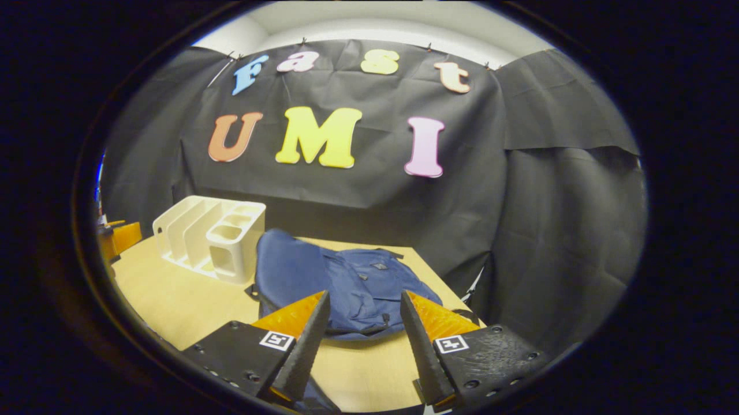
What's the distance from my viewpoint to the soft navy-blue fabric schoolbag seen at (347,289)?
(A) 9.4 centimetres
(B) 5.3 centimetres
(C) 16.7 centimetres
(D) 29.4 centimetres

D

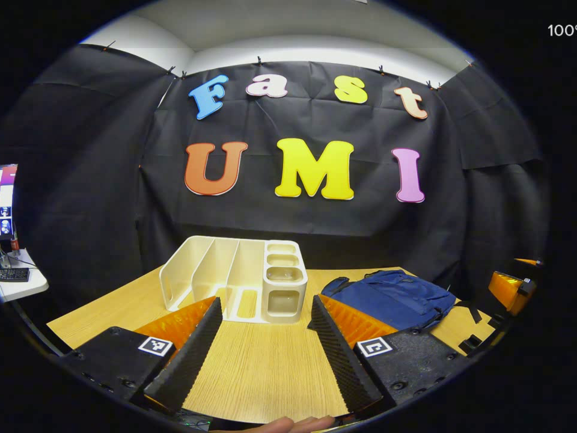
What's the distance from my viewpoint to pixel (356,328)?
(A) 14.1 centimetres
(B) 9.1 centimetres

B

